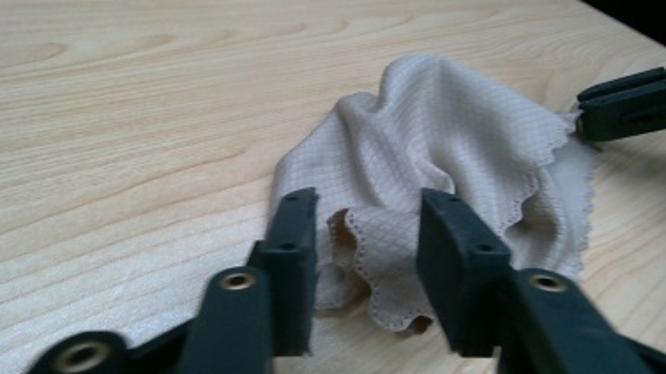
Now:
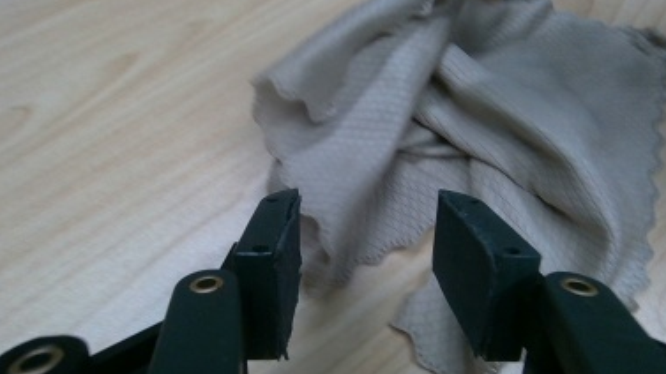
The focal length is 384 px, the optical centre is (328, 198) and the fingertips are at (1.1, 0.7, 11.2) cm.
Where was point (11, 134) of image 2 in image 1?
[41, 60]
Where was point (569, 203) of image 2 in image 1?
[523, 206]
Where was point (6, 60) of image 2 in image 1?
[55, 11]
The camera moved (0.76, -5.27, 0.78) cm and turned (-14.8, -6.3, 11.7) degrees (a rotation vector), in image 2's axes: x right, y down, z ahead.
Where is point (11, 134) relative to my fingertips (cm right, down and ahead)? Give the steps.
Same point in image 1: (41, 60)
Lens distortion: small
With the camera's turn undone = (41, 60) rotated by (14.8, 6.3, -11.7) degrees = (43, 15)
Shift in y = 15 - 134 = -119 px
Pixels from centre = 15 - 198 = -183 px
Depth = (focal length * move down - pixels from centre * move ahead) / shift = (384 * (-5.27) - (-183) * 0.78) / (-119) = (-2023.68 - (-142.74)) / (-119) = -1880.94 / (-119) = 15.8 cm
Right of the camera ~ -13.2 cm
Down from the camera ~ -2.7 cm
Offset = (right, down, depth) - fingertips = (-13.2, -2.7, 15.8) - (1.1, 0.7, 11.2) = (-14.3, -3.4, 4.6) cm
Is that point where the fingertips would close? no
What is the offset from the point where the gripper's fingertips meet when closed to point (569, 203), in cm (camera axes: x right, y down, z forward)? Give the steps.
Same point in image 1: (523, 206)
Lens distortion: small
With the camera's turn undone = (523, 206) rotated by (14.8, 6.3, -11.7) degrees = (576, 53)
Shift in y = 53 - 203 = -150 px
Pixels from centre = 53 - 198 = -145 px
Depth = (focal length * move down - pixels from centre * move ahead) / shift = (384 * (-5.27) - (-145) * 0.78) / (-150) = (-2023.68 - (-113.1)) / (-150) = -1910.58 / (-150) = 12.7 cm
Right of the camera = (x - centre x) * depth / focal length = (569 - 328) * 12.7 / 384 = 8.0 cm
Down from the camera = (y - centre y) * depth / focal length = (203 - 198) * 12.7 / 384 = 0.2 cm
Offset = (right, down, depth) - fingertips = (8.0, 0.2, 12.7) - (1.1, 0.7, 11.2) = (6.9, -0.5, 1.5) cm
Is that point where the fingertips would close? no
